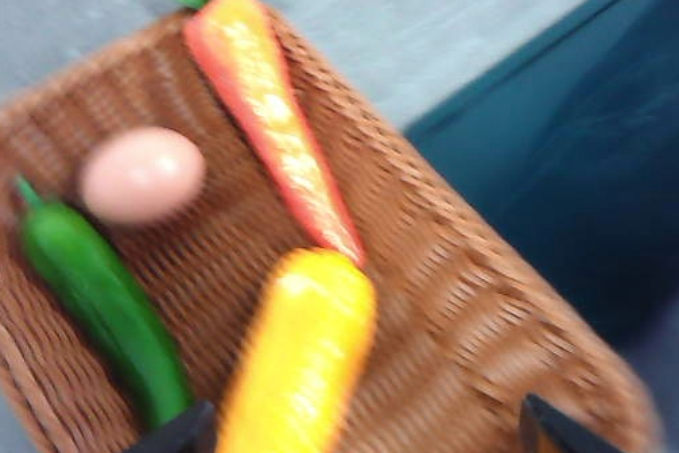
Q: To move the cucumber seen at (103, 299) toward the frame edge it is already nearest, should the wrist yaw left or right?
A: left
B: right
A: B: right
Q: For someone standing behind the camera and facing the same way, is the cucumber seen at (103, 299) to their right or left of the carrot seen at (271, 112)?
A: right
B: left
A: B: left
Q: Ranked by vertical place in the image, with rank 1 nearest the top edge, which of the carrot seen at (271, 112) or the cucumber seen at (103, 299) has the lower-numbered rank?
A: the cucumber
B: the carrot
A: B: the carrot
